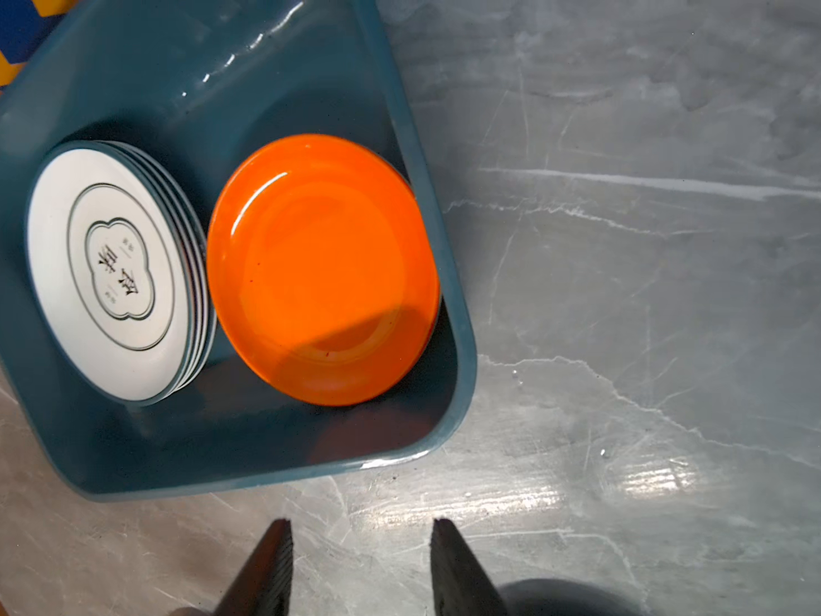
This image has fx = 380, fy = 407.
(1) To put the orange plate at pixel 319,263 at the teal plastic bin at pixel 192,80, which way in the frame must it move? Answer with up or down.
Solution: up
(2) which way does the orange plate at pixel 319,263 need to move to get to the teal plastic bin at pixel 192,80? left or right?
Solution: left
